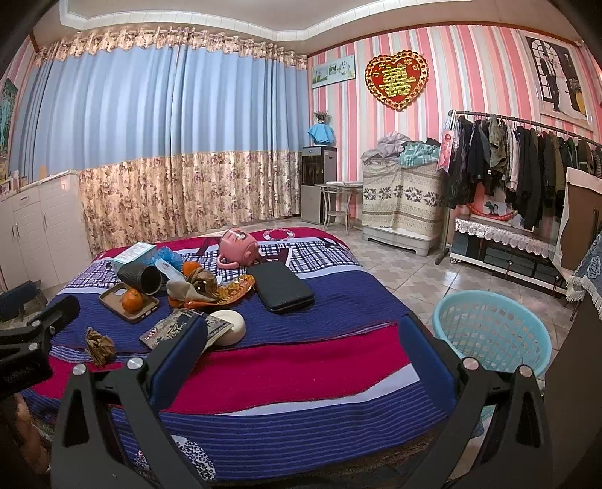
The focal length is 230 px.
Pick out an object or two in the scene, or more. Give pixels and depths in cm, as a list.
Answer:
- white bowl (230,326): 27.3 cm

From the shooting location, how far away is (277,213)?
3125 millimetres

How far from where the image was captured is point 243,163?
2.635 m

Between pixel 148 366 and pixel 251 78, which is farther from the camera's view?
pixel 251 78

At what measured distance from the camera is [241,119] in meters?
2.436

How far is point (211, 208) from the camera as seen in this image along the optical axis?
2542 mm

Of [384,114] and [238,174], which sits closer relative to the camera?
[384,114]

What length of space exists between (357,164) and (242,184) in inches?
56.92

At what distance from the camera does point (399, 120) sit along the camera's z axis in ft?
7.017

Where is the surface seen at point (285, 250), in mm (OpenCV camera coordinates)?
(-39, 9, 568)

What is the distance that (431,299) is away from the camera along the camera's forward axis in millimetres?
1245

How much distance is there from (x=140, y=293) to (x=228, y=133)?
2.563 meters

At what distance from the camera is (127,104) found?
1.507m

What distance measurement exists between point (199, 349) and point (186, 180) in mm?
2569

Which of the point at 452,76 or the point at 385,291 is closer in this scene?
the point at 385,291

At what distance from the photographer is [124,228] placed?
6.156ft

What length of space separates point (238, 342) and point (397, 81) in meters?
2.875

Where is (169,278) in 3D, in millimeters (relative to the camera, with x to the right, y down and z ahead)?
(-242, 59, 373)
